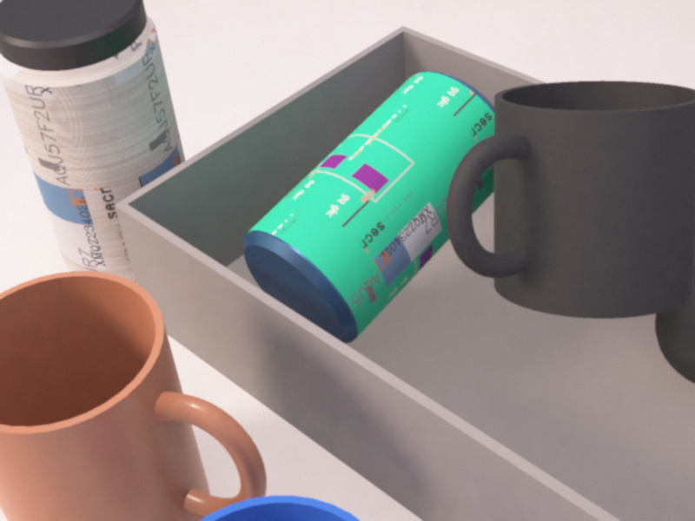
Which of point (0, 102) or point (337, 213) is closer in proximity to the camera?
point (337, 213)

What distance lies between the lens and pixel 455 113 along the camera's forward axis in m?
0.473

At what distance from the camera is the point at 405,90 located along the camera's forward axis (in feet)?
1.604

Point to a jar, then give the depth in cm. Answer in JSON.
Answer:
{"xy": [89, 115], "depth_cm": 48.5}

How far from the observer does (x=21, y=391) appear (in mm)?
434

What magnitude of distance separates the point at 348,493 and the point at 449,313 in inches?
4.46

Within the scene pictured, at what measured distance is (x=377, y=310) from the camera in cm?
46.1

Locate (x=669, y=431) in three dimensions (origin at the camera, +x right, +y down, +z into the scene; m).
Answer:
(0.138, 0.074, 0.459)

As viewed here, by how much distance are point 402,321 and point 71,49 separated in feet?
0.653

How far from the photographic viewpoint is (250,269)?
1.577 feet

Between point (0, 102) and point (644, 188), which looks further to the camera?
point (0, 102)

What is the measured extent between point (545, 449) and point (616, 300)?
0.267 ft

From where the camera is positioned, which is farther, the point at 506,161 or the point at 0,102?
the point at 0,102

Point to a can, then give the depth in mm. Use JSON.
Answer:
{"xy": [372, 207], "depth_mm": 450}

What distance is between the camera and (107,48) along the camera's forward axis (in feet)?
1.550

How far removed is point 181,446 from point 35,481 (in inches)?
2.27

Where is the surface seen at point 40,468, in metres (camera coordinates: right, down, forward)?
(-0.106, 0.072, 0.368)

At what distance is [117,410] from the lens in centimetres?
36.4

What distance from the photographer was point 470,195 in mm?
397
